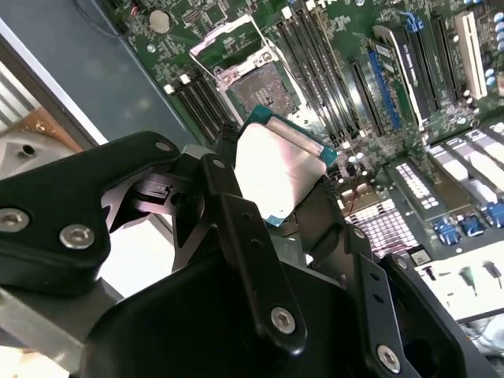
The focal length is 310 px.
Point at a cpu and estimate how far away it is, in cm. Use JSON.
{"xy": [277, 167], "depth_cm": 14.3}
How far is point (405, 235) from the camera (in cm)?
30.5
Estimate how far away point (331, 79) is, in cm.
32.1
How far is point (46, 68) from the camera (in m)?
0.181
